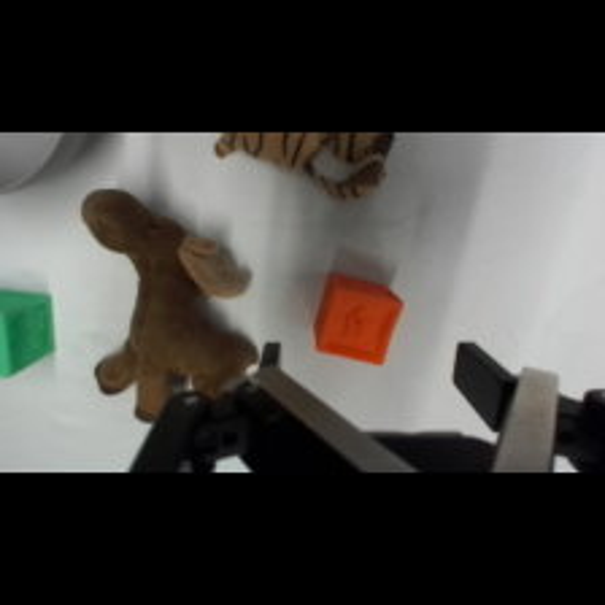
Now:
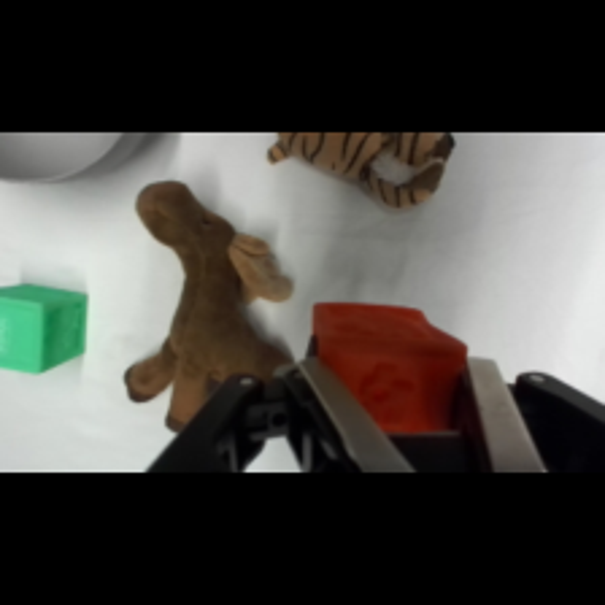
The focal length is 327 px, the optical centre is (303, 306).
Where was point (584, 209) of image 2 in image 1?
[530, 192]
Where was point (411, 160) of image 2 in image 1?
[350, 157]
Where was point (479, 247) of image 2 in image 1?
[429, 234]
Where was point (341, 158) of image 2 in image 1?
[283, 155]
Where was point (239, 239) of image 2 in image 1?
[187, 240]
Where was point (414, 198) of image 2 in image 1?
[357, 192]
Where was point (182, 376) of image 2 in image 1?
[142, 375]
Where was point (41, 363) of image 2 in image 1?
[10, 367]
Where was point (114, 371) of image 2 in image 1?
[85, 366]
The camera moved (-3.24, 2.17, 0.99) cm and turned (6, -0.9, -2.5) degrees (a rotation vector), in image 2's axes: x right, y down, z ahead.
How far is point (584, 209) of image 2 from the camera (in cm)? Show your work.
In image 1: (530, 192)
Lens distortion: small
Without the rotation = (530, 192) rotated by (-6, 0.9, 2.5) degrees = (535, 238)
Parallax in x = 535 - 584 = -49 px
Pixels from centre = 535 - 303 = 232 px
Depth = (focal length · move right - pixels from centre · move ahead) / parallax = (327 · (-3.24) - 232 · 0.99) / (-49) = (-1059.48 - 229.68) / (-49) = -1289.16 / (-49) = 26.3 cm
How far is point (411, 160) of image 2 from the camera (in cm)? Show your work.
In image 1: (350, 157)
Lens distortion: small
Without the rotation = (350, 157) rotated by (-6, 0.9, 2.5) degrees = (359, 198)
Parallax in x = 359 - 411 = -52 px
Pixels from centre = 359 - 303 = 56 px
Depth = (focal length · move right - pixels from centre · move ahead) / parallax = (327 · (-3.24) - 56 · 0.99) / (-52) = (-1059.48 - 55.44) / (-52) = -1114.92 / (-52) = 21.4 cm
